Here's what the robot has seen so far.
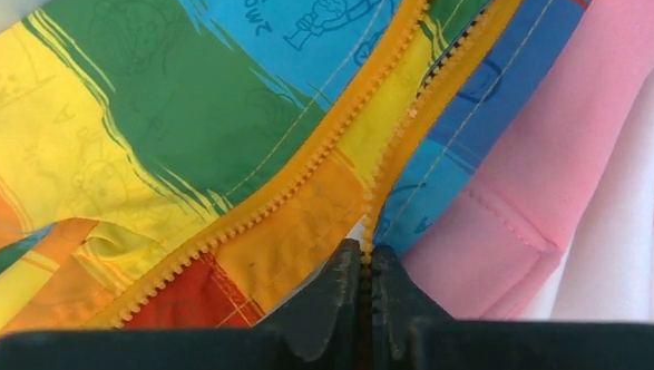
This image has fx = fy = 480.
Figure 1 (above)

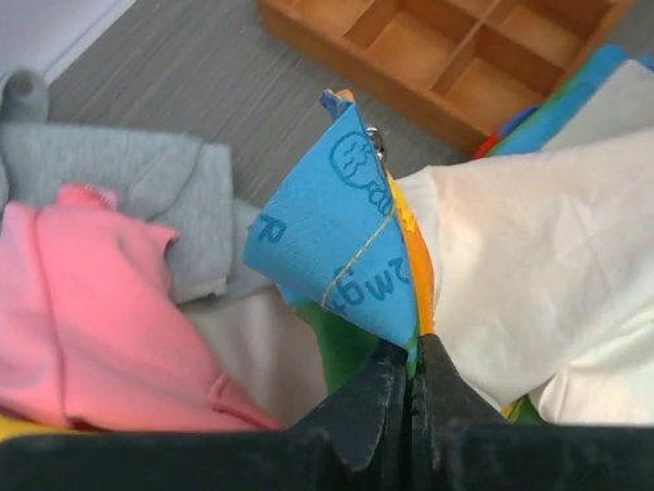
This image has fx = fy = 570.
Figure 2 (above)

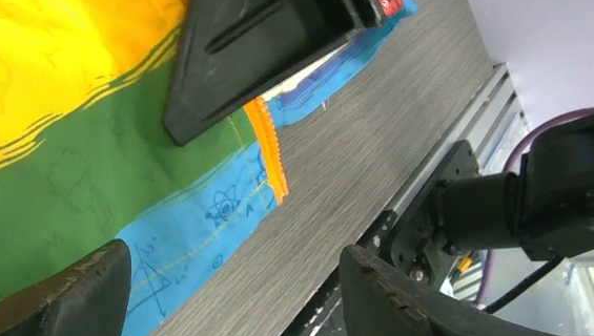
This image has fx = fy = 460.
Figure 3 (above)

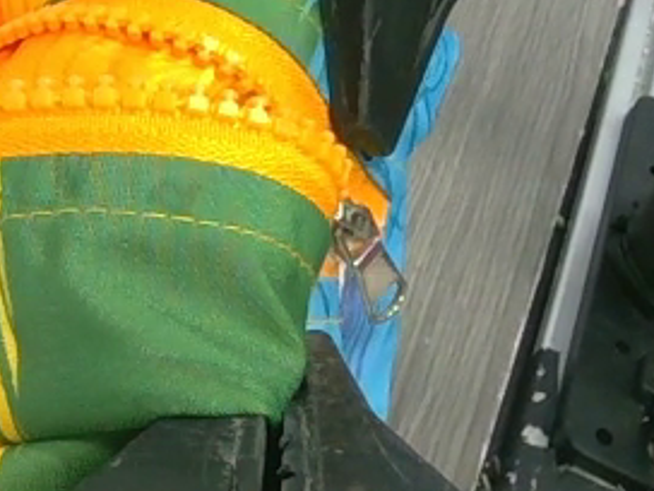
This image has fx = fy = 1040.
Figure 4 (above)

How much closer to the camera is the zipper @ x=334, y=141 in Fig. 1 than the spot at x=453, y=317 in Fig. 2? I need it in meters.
0.217 meters
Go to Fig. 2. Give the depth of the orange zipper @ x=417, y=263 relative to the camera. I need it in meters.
0.126 meters
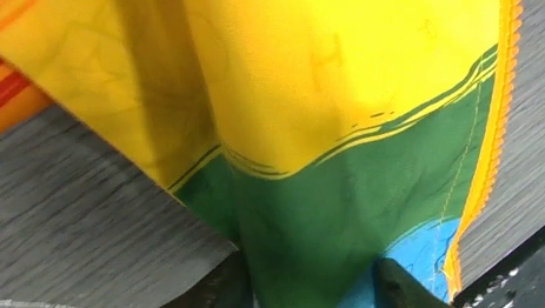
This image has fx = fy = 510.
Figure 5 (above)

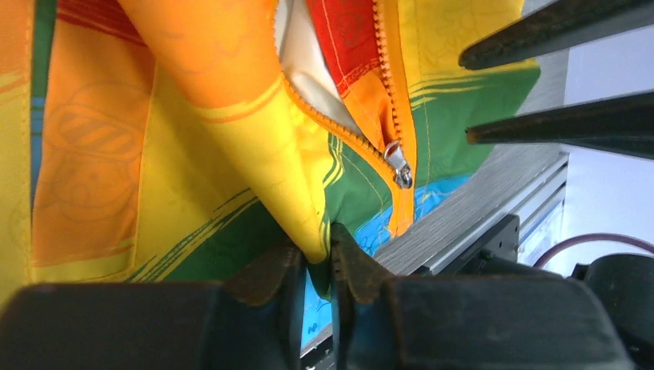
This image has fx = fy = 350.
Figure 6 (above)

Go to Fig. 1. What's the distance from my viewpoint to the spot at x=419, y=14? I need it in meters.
0.145 meters
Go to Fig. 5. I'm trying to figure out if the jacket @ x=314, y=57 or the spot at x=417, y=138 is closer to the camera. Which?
The jacket @ x=314, y=57
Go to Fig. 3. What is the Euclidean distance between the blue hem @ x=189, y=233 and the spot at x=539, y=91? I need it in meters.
0.589 meters
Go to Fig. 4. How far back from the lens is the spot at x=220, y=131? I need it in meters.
0.114 meters
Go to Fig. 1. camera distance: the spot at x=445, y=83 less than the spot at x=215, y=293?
Yes
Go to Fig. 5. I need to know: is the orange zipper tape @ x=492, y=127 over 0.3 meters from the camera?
No
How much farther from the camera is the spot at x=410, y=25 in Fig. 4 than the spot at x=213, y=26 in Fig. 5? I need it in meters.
0.075 meters
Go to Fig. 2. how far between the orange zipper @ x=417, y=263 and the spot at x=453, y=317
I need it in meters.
0.266 meters
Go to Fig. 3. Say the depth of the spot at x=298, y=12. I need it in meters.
0.170 meters
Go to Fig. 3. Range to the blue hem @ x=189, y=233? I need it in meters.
0.189 meters
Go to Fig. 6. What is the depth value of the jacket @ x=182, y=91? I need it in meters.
0.077 meters
